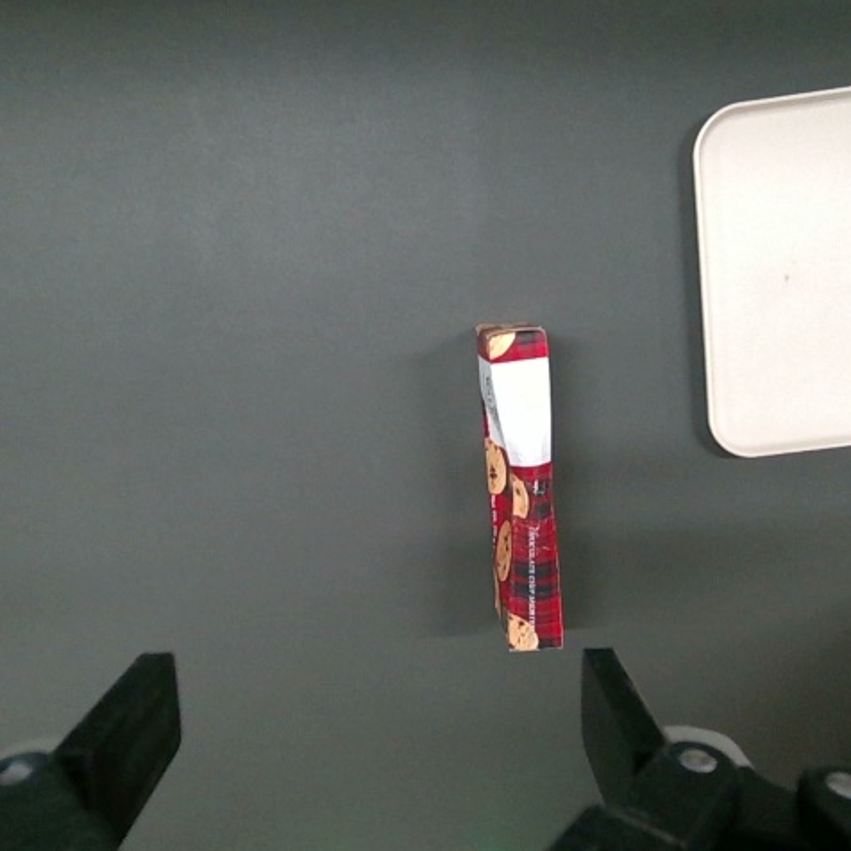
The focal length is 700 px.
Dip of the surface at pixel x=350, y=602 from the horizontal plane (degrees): 0 deg
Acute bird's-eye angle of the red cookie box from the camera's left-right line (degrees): 85 deg
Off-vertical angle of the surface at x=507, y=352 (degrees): 81 deg
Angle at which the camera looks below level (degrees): 79 deg
